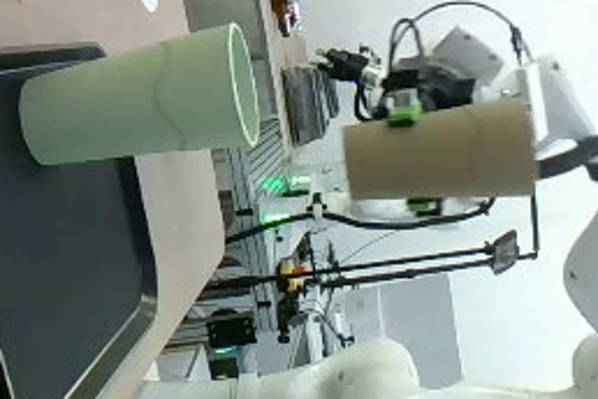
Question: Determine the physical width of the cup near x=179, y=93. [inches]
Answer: About 2.6 inches

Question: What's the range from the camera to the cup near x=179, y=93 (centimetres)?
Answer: About 53.6 centimetres

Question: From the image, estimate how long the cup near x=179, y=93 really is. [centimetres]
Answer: About 17.1 centimetres

